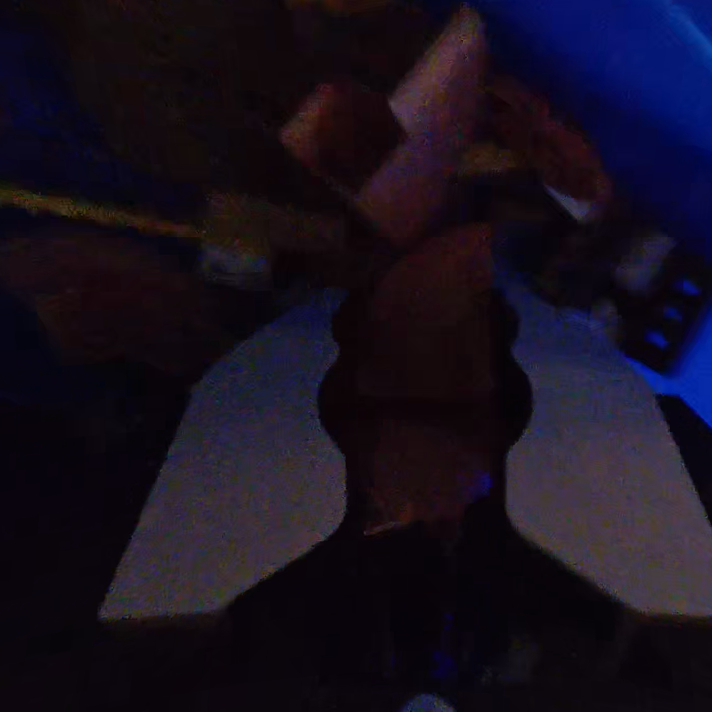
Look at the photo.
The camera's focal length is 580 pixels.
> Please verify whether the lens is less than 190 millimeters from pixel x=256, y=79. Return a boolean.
true
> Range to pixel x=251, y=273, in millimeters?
Its depth is about 141 millimeters.
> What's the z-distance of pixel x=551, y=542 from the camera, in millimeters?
It's 67 millimeters away.
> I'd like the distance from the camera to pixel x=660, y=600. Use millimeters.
It's 60 millimeters away.
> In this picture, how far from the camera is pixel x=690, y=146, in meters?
Approximately 0.096 meters.
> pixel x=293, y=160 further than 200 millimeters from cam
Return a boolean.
false
